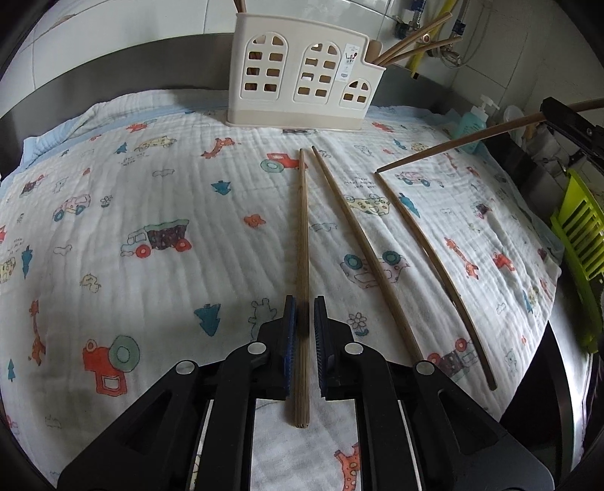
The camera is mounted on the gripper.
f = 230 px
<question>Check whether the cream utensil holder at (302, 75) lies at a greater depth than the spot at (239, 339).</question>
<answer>yes</answer>
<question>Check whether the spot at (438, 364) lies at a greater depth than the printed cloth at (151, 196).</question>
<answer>no</answer>
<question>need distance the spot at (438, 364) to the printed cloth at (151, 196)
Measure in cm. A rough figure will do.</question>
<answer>roughly 25 centimeters</answer>
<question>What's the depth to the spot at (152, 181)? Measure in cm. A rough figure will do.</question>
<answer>roughly 17 centimeters</answer>
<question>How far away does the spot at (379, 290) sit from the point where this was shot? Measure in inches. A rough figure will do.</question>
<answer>roughly 6 inches</answer>
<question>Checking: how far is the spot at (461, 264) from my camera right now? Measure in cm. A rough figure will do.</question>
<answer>roughly 19 centimeters</answer>
